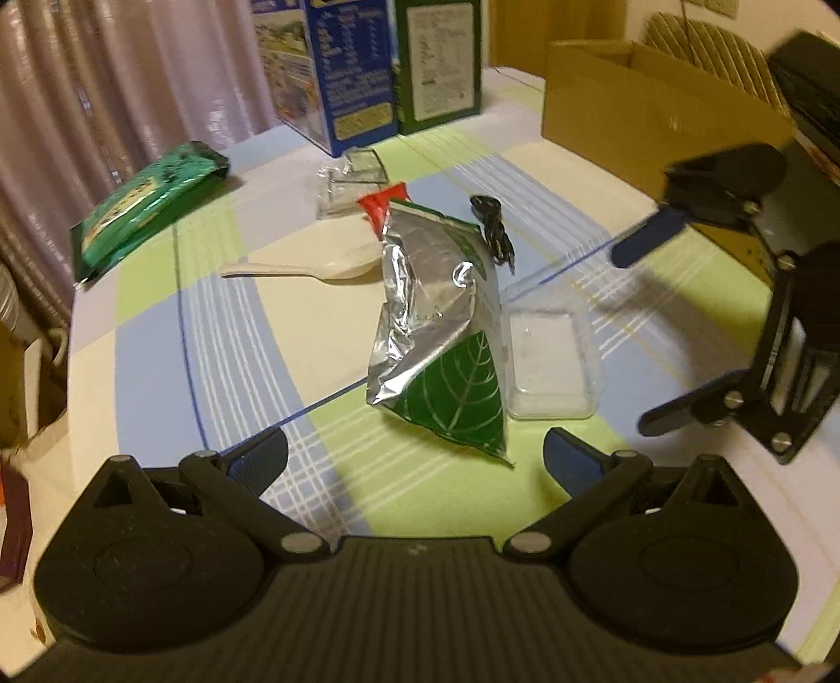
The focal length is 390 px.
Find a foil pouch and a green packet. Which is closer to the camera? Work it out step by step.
Foil pouch: at (436, 356), depth: about 20.0 cm
Green packet: at (182, 178), depth: about 35.4 cm
Compare the depths: 20.0 < 35.4
Closer: foil pouch
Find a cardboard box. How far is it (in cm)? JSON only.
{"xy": [325, 53], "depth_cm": 31.9}
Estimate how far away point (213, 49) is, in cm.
86.8
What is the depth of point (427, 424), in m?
0.193
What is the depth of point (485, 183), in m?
0.371
